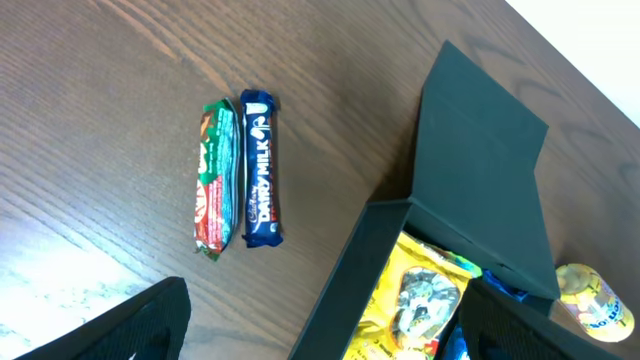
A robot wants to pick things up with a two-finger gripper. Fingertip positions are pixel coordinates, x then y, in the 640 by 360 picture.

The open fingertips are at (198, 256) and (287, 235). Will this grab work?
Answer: No

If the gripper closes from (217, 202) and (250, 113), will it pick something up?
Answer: No

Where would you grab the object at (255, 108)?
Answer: [[184, 175], [279, 171]]

